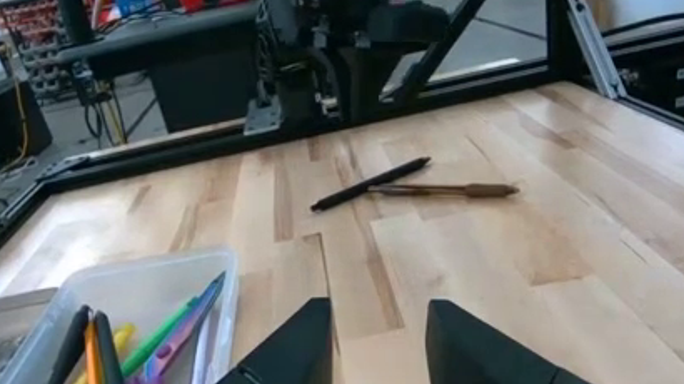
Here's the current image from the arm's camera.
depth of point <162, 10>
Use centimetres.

131.1 centimetres

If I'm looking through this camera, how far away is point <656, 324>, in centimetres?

31.5 centimetres

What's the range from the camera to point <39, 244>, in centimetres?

58.5 centimetres

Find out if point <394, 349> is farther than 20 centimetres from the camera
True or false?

True

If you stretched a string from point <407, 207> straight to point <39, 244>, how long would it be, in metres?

0.406 metres

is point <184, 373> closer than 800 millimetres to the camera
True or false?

True

